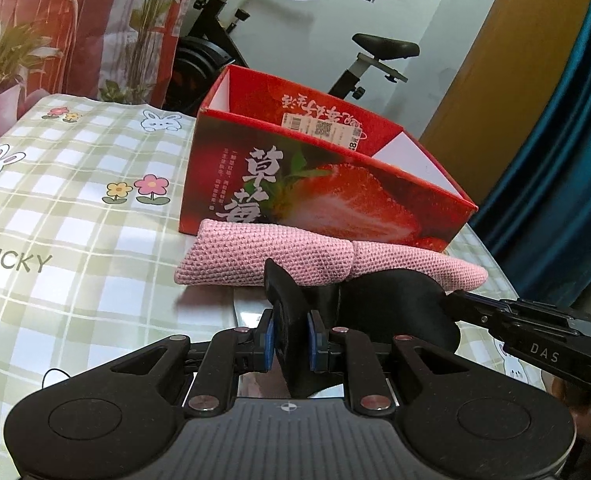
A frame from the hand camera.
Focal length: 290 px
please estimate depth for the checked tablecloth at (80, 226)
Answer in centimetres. 22.5 cm
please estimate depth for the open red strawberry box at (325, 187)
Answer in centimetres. 25.3 cm
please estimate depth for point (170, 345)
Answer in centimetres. 8.6 cm
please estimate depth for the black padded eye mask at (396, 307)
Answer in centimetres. 20.8 cm
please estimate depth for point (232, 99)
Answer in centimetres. 39.0 cm
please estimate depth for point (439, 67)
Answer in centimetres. 84.6 cm
